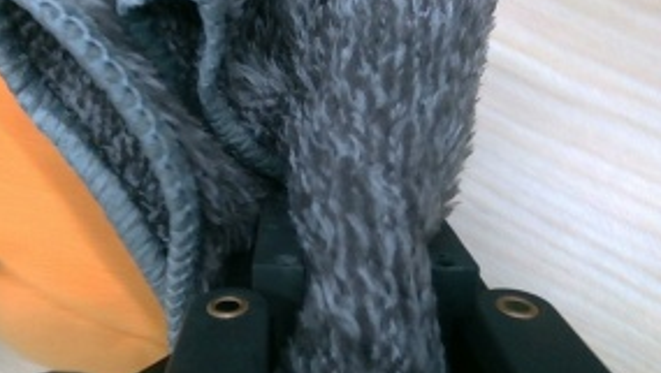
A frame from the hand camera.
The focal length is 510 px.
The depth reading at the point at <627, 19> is 21.7 centimeters.
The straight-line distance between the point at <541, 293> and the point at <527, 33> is 10.8 centimeters.
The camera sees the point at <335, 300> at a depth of 7.1 centimeters.
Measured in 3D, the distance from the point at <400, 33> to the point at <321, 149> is 2.2 centimeters.
